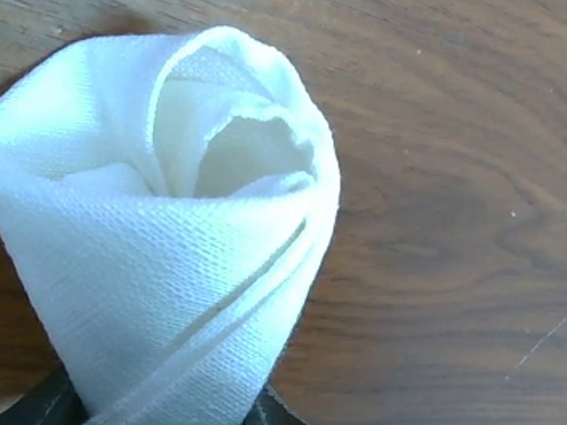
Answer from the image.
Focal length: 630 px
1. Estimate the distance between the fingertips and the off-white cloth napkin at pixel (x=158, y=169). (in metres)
About 0.049 meters
